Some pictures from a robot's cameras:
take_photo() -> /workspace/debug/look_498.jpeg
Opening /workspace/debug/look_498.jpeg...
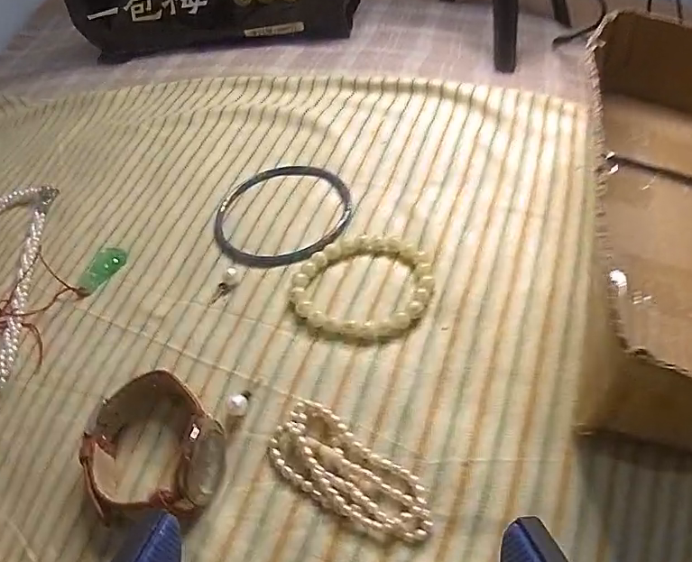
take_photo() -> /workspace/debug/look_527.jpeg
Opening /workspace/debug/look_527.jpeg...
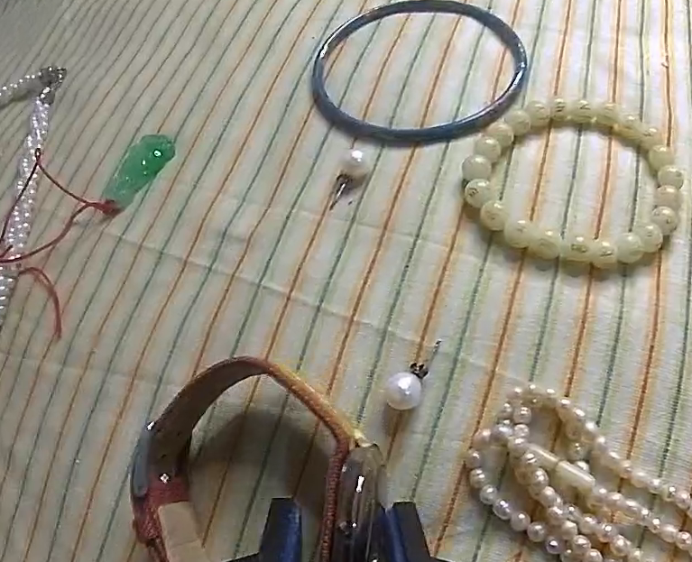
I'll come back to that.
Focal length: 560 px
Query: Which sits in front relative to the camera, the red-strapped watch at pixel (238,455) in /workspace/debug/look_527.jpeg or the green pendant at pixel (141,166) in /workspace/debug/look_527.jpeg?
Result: red-strapped watch
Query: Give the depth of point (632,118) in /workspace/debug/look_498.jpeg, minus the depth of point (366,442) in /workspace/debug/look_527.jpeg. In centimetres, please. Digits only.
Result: 18.8
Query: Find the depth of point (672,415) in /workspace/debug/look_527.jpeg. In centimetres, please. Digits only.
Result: 11.3
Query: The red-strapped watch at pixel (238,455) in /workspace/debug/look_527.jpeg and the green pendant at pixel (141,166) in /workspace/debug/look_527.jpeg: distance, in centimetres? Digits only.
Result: 10.8
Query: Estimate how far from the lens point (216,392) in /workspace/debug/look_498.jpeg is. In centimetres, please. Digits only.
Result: 22.4
